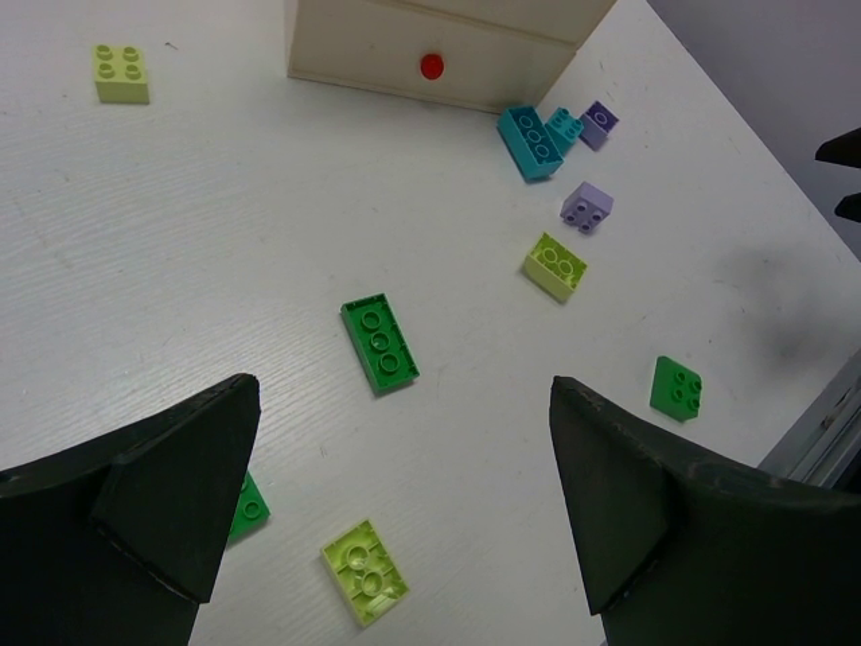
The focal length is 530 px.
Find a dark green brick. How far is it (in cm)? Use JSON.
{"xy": [369, 316], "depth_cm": 36.6}
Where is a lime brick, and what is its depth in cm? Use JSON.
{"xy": [369, 579], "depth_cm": 29.8}
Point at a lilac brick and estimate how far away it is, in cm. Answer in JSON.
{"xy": [587, 207], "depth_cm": 45.4}
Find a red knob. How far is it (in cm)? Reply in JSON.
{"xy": [432, 61], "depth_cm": 42.6}
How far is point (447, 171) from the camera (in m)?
0.449
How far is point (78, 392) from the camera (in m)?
0.296
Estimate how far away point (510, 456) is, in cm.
37.1
